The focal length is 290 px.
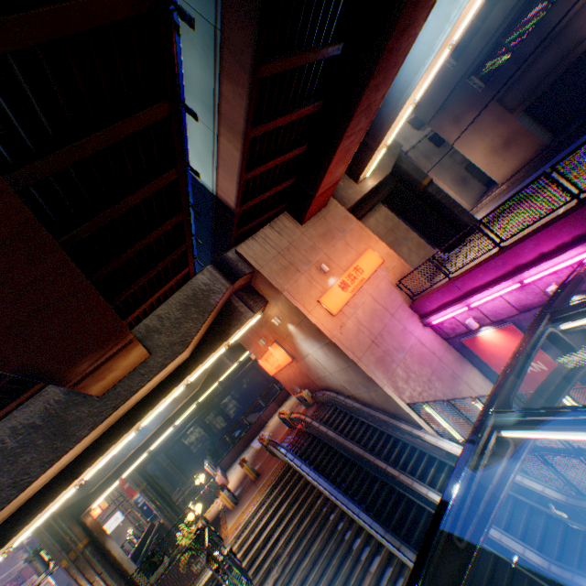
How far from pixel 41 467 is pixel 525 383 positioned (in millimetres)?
18317

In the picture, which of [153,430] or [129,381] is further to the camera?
[153,430]

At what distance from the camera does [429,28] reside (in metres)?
11.2

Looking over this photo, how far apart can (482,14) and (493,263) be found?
23.8m

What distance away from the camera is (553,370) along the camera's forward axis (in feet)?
19.0

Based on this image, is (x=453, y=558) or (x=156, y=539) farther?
(x=156, y=539)

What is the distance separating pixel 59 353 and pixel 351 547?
1162 cm

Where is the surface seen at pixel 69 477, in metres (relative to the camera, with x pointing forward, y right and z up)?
(10.30, -7.87, -6.49)

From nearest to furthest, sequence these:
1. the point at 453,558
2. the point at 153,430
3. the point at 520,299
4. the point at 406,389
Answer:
1. the point at 453,558
2. the point at 520,299
3. the point at 406,389
4. the point at 153,430

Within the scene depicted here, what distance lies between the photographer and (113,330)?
766 centimetres

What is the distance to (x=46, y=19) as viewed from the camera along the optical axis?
3584 mm

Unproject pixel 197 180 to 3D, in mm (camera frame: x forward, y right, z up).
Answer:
(11969, -3909, 4582)

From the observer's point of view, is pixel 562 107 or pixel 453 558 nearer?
pixel 453 558

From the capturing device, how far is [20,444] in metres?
9.23

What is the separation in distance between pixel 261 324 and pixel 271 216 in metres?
6.47

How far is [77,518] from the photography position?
20141 mm

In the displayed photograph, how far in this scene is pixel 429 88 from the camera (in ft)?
84.9

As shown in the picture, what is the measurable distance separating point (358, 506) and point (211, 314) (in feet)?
30.7

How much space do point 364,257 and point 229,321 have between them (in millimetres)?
7560

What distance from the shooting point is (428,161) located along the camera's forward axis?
3098 cm

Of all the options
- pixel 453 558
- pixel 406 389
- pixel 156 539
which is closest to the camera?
pixel 453 558

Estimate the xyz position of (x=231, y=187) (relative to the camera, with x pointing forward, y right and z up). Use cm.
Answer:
(1070, -226, 386)

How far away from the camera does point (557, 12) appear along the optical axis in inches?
744
